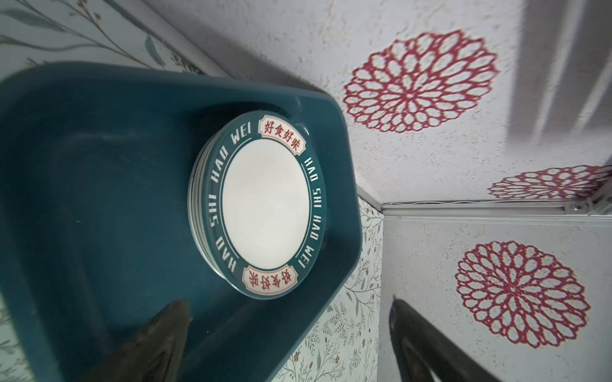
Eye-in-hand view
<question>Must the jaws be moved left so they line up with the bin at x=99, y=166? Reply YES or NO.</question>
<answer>YES</answer>
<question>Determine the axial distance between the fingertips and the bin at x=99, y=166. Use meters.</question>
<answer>0.095</answer>
